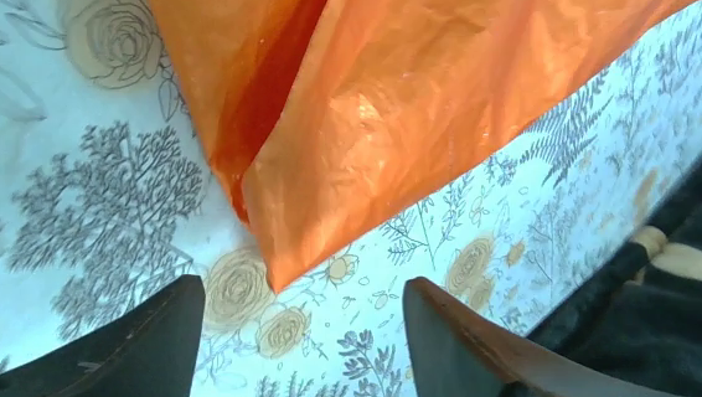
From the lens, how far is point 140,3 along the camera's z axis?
135mm

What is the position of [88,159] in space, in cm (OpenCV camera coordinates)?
(-7.2, -1.1, 14.2)

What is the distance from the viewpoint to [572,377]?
80 mm

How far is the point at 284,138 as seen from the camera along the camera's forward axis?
162 mm

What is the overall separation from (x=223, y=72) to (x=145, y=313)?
2.78 inches

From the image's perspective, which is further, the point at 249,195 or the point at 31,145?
the point at 249,195

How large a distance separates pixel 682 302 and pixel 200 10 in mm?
500

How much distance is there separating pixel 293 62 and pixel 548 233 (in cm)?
29.6

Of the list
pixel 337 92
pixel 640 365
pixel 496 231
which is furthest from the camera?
pixel 640 365

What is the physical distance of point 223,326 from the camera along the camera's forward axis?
208mm

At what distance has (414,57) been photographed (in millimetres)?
178

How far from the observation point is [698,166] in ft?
1.956

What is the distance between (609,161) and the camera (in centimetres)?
41.7

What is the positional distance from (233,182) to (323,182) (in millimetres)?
29

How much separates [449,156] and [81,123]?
131 mm

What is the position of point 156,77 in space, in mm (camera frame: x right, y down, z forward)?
(-54, -34, 146)

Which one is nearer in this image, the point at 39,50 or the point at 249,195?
the point at 39,50

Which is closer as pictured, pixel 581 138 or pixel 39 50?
pixel 39 50

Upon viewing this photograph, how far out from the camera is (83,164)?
0.142 meters

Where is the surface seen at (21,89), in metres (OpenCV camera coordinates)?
(-0.080, -0.026, 0.124)

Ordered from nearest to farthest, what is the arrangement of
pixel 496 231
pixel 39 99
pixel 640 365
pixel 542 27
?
pixel 39 99
pixel 542 27
pixel 496 231
pixel 640 365

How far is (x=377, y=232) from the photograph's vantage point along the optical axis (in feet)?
0.827

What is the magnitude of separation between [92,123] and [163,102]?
2.1cm
